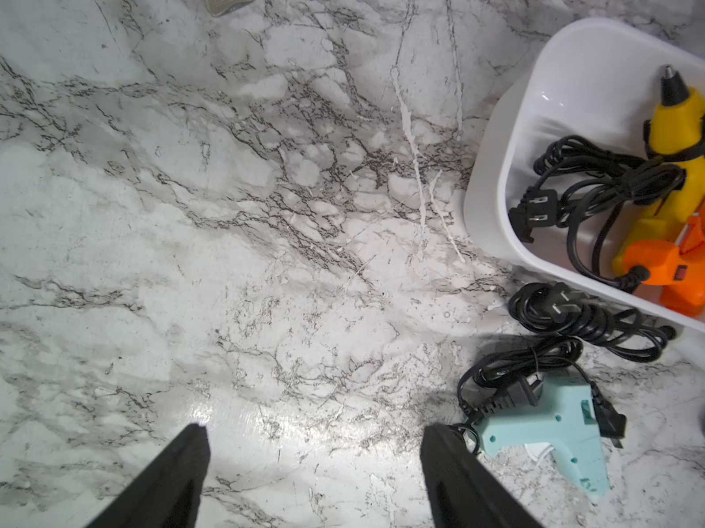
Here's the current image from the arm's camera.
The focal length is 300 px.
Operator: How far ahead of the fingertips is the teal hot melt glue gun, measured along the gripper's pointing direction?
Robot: 10.3 cm
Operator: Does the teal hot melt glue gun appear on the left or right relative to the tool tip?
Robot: right
